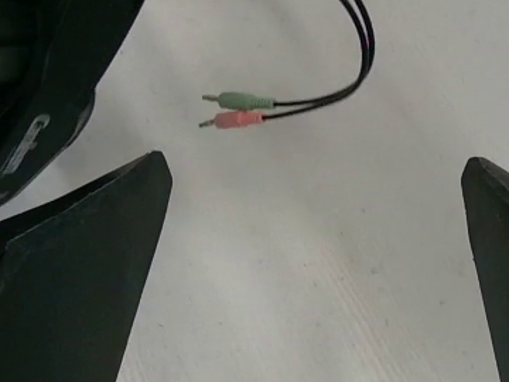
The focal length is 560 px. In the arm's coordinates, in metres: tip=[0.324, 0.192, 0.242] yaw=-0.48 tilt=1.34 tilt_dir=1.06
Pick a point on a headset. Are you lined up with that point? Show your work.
Headset: pixel (0, 50)
Spot straight below the gripper: (290, 286)
Error right in the picture: about -0.091 m
Error up in the picture: about 0.035 m
Picture right, in the arm's axes = (cos(yaw), sin(yaw)) = (cos(-0.48), sin(-0.48)) = (0.887, -0.462)
Picture up, in the arm's axes = (-sin(yaw), cos(yaw)) = (0.462, 0.887)
Move = error right * picture right + error up * picture up = -0.091 * (0.887, -0.462) + 0.035 * (0.462, 0.887) = (-0.065, 0.073) m
Target = tip + move = (0.324, 0.192) + (-0.065, 0.073) = (0.259, 0.265) m
Distance to move = sqrt((-0.065)^2 + 0.073^2) = 0.098 m
Lined up (within 0.02 m)? 0.098 >= 0.02, so no
